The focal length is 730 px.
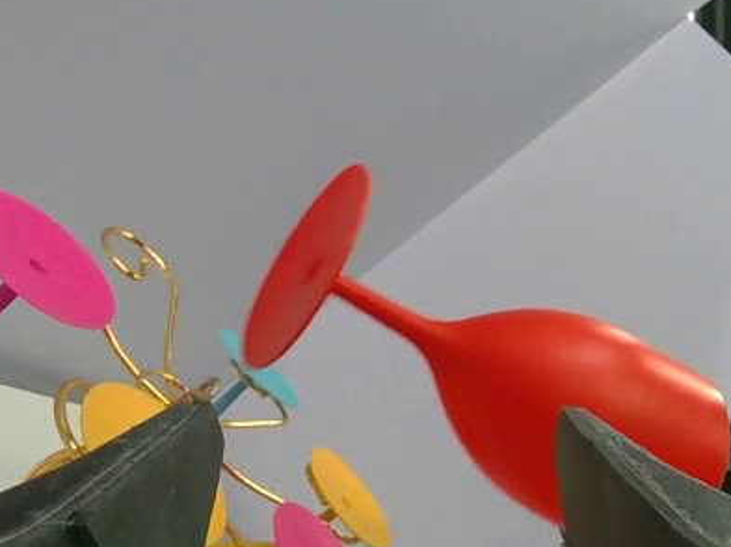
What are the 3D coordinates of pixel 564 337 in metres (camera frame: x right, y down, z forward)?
(0.072, 0.023, 0.259)

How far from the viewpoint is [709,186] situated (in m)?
0.911

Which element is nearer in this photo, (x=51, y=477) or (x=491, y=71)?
(x=51, y=477)

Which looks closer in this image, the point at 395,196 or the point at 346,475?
the point at 346,475

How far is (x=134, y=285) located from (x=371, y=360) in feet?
1.080

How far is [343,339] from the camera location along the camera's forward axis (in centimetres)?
103.8

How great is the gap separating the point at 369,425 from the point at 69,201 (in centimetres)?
46.5

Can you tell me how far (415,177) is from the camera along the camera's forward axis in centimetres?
95.9

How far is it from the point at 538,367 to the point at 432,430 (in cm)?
70.0

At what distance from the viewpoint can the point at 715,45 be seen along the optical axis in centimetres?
97.1

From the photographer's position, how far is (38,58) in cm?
62.1

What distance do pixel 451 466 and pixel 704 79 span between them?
2.001 feet

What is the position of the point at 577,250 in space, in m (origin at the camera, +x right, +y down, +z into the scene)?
(0.279, -0.030, 0.948)

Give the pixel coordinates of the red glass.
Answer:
(551, 386)

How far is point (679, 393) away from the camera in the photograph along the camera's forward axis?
25.5cm

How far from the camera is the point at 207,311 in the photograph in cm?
95.5

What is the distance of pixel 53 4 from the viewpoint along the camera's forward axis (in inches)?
23.48

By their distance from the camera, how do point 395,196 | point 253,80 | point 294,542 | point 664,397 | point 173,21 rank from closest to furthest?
point 664,397 → point 294,542 → point 173,21 → point 253,80 → point 395,196
